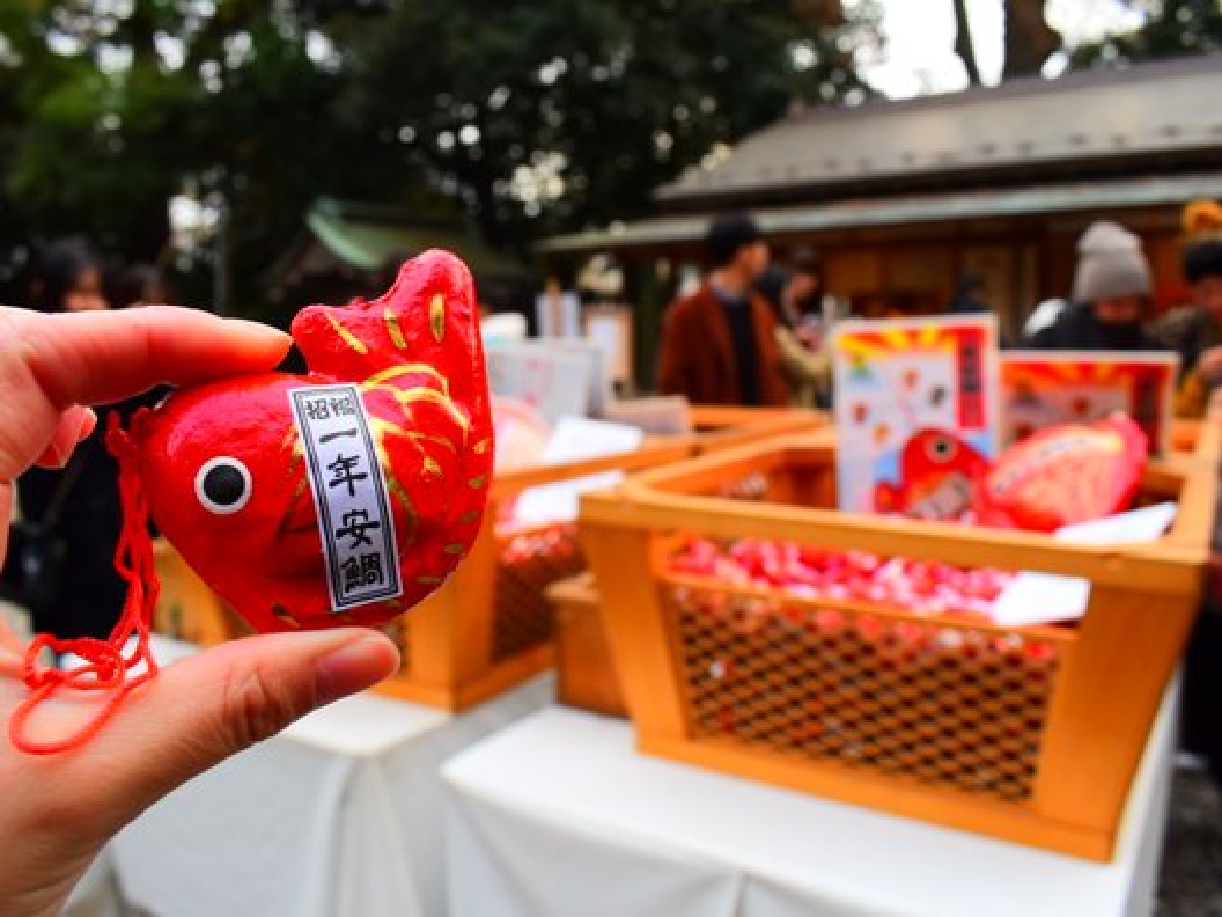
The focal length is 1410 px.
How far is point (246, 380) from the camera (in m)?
0.279
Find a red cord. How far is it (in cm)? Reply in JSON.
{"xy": [109, 649], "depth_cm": 27.0}
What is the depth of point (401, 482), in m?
0.279
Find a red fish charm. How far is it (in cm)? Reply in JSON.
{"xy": [334, 459], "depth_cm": 27.3}
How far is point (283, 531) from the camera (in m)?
0.273
